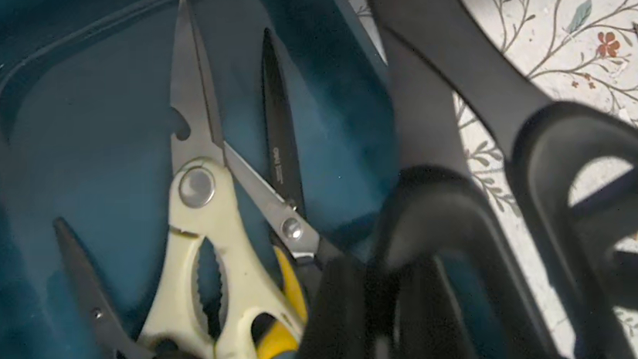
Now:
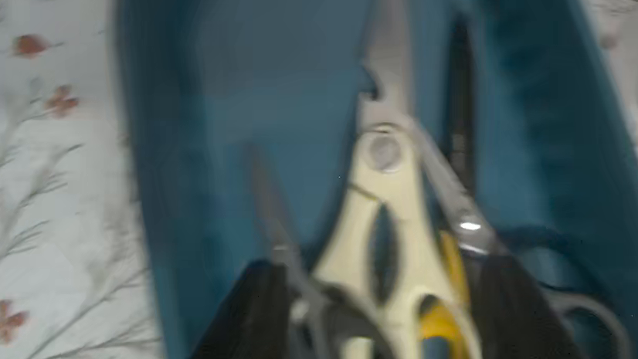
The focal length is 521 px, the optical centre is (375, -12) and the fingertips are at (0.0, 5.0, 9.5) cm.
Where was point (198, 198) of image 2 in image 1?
out of view
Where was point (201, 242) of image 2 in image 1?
[4, 340]
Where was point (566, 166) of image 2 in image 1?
[378, 150]
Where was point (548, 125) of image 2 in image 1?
[356, 116]
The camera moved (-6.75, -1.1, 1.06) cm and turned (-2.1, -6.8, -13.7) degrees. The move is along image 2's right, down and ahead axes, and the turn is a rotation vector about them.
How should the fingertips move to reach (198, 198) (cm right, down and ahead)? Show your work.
Match in image 1: out of view, so can't triangulate
Depth ≈ 20.6 cm
Right of the camera ≈ -7.0 cm
Down from the camera ≈ 7.8 cm
From the fingertips = (right, down, depth) − fingertips = (-7.0, 7.8, 20.6) − (0.0, 5.0, 9.5) = (-7.0, 2.8, 11.1) cm
Would closing now pinch that exact spot? no
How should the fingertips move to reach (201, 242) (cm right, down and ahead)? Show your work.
Match in image 1: (4, 340)
Lens distortion: small
Without the rotation = (4, 340) rotated by (2.1, 6.8, 13.7) degrees = (34, 206)
Parallax in x = 34 − 201 = -167 px
Pixels from centre = 34 − 375 = -341 px
Depth = (focal length × move right − pixels from centre × move ahead) ÷ parallax = (521 × (-6.75) − (-341) × 1.06) ÷ (-167) = (-3516.75 − (-361.46)) ÷ (-167) = -3155.29 ÷ (-167) = 18.9 cm
Right of the camera ≈ -6.3 cm
Down from the camera ≈ 8.7 cm
From the fingertips = (right, down, depth) − fingertips = (-6.3, 8.7, 18.9) − (0.0, 5.0, 9.5) = (-6.3, 3.7, 9.4) cm
Would closing now pinch that exact spot? no
